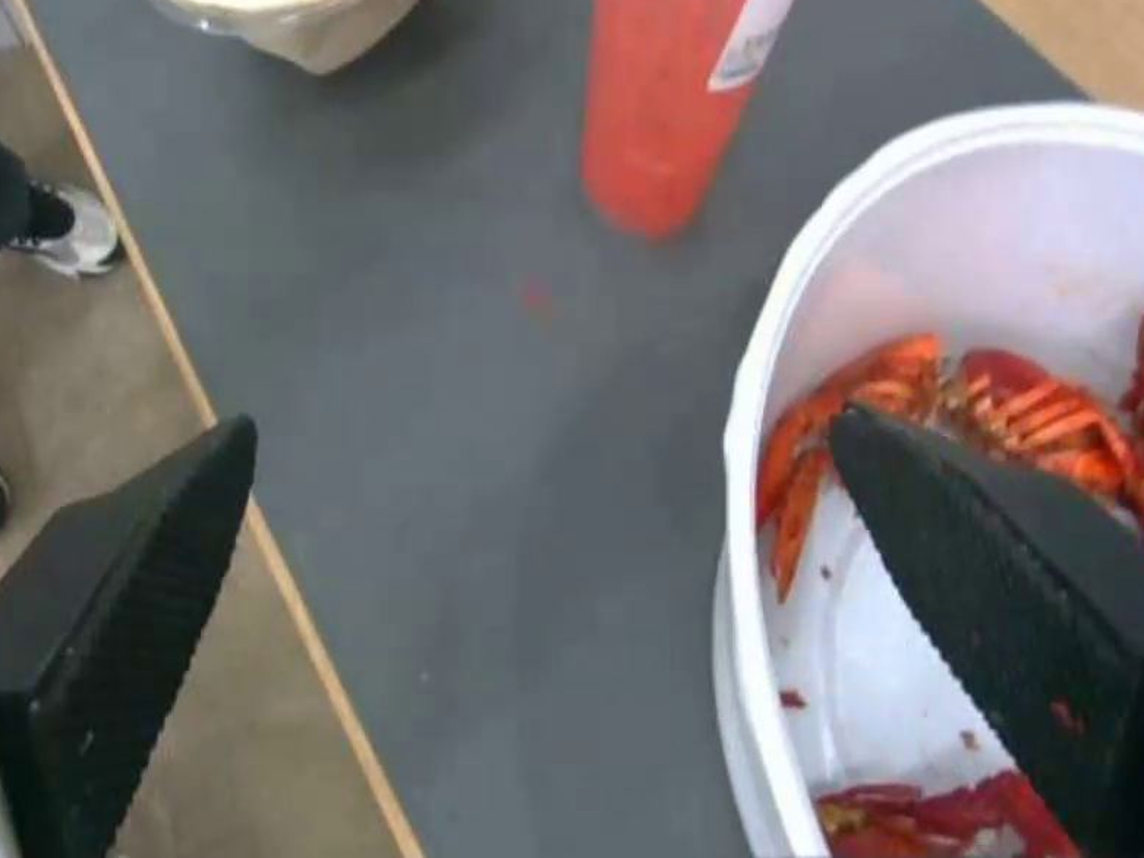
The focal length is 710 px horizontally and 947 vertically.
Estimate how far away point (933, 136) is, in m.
0.208
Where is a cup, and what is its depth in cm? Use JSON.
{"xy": [702, 2], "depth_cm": 21.4}
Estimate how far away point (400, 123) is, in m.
0.326
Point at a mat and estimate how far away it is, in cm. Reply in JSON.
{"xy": [438, 340], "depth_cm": 28.8}
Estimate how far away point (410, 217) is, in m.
0.309
